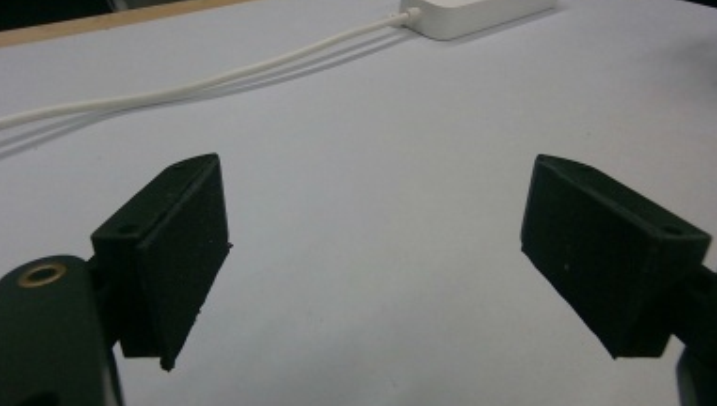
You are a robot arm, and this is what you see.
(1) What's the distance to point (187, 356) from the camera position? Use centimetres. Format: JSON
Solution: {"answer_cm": 15.7}
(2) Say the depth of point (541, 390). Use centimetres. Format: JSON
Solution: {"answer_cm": 15.6}
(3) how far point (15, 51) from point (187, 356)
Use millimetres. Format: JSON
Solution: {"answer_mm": 345}
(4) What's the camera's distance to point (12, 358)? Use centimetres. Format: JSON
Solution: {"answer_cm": 5.2}
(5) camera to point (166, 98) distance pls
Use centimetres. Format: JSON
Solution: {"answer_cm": 28.6}
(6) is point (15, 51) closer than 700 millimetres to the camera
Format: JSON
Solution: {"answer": true}
